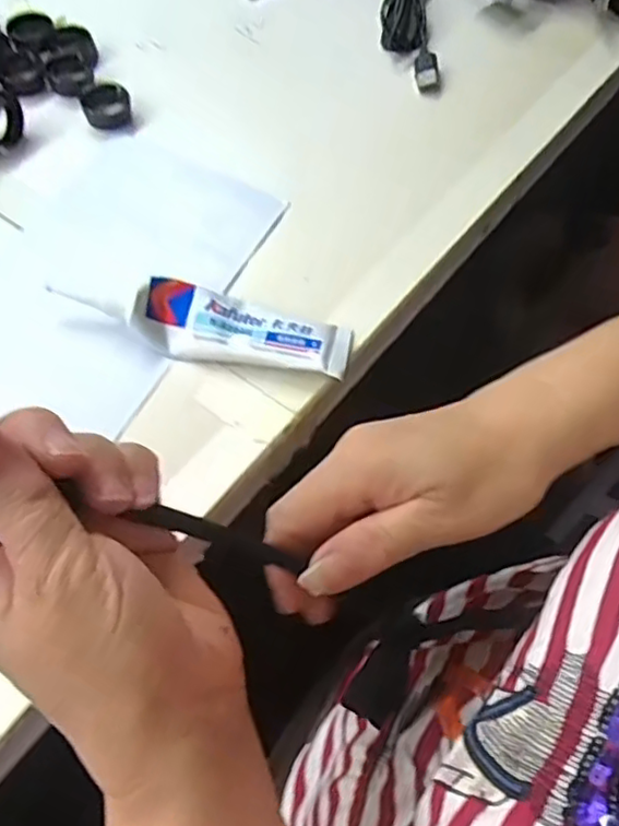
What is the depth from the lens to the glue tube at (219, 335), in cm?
34.8
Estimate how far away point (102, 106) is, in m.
0.412
